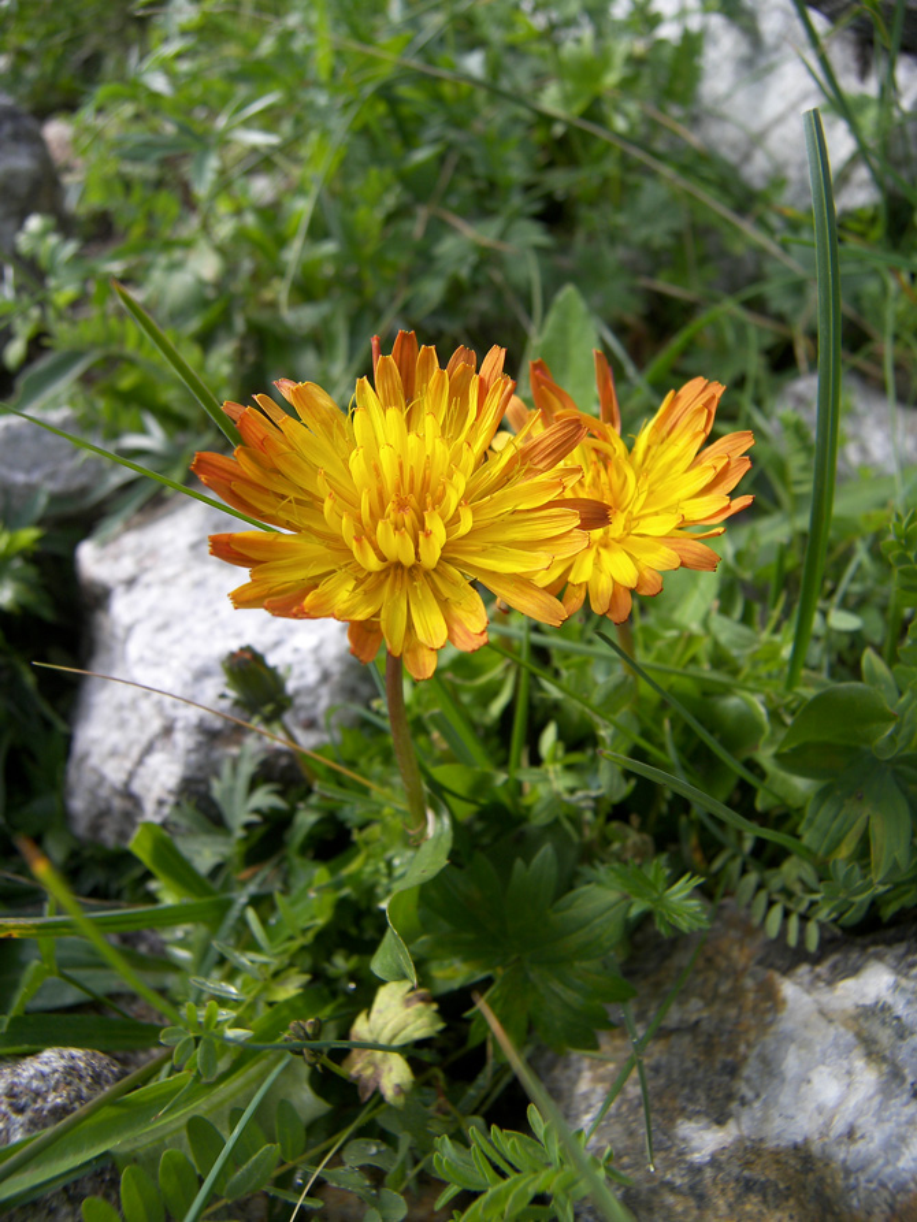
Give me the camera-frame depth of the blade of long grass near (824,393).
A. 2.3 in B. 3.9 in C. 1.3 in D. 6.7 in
B
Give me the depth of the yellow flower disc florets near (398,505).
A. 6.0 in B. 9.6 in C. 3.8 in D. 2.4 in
C
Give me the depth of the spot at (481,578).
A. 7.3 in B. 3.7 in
B
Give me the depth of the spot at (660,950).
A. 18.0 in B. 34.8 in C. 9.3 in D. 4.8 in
D
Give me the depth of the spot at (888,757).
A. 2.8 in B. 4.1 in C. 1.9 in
B
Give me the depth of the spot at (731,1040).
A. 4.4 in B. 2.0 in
A
